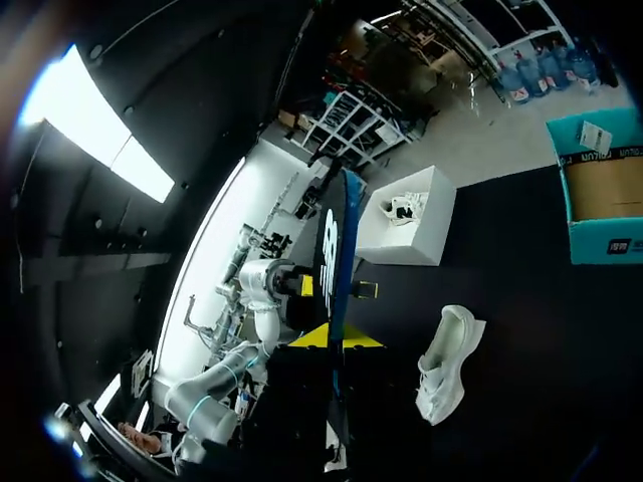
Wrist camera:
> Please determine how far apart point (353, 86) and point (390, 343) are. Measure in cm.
337.7cm
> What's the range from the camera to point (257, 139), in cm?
434.9cm
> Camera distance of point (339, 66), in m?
2.318m
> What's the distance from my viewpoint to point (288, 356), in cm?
7.9cm
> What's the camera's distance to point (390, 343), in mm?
603mm
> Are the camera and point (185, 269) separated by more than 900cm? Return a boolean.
False
